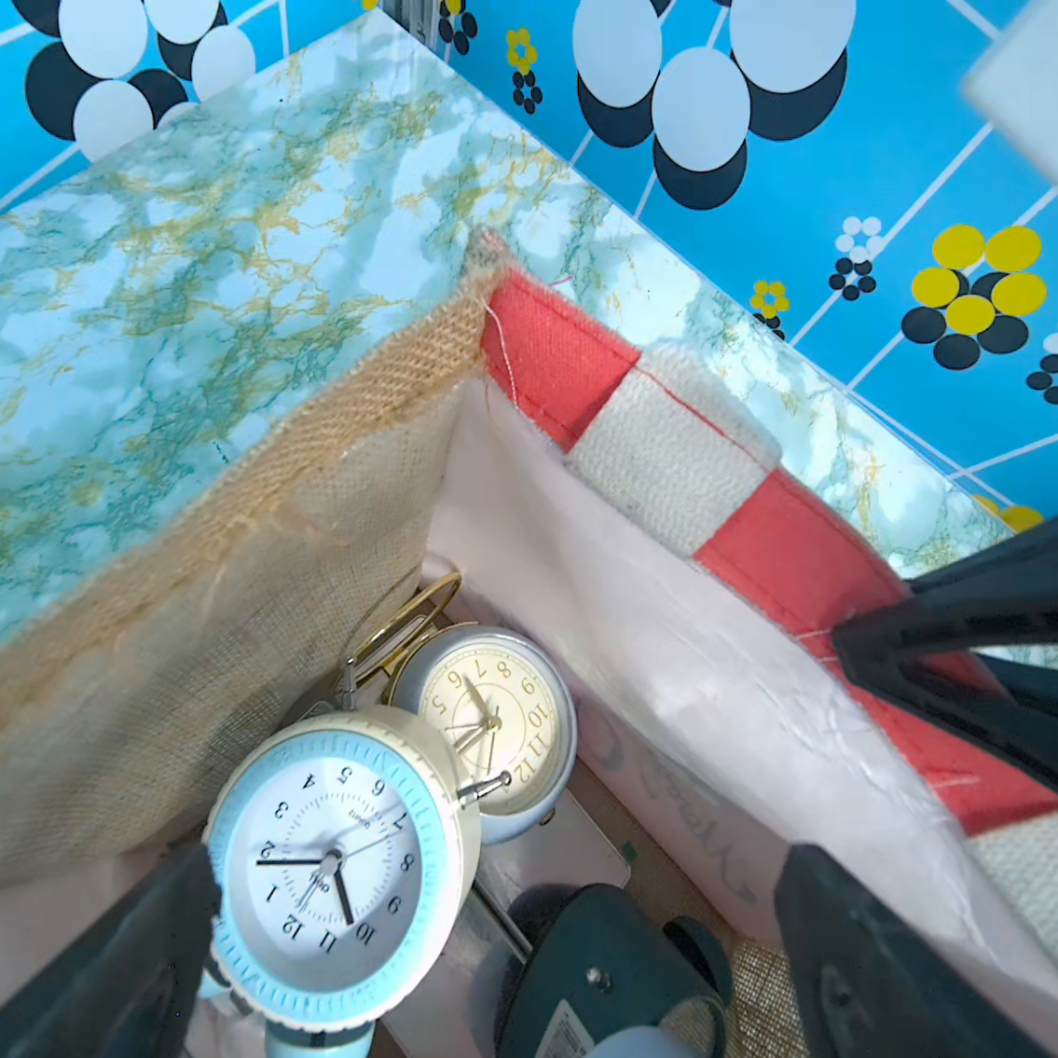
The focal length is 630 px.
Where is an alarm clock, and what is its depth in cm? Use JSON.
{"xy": [346, 813], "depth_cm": 20.9}
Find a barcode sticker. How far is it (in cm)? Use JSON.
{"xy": [563, 1023], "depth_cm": 25.2}
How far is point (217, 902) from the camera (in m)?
0.095
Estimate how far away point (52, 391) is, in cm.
35.3
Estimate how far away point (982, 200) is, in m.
0.384
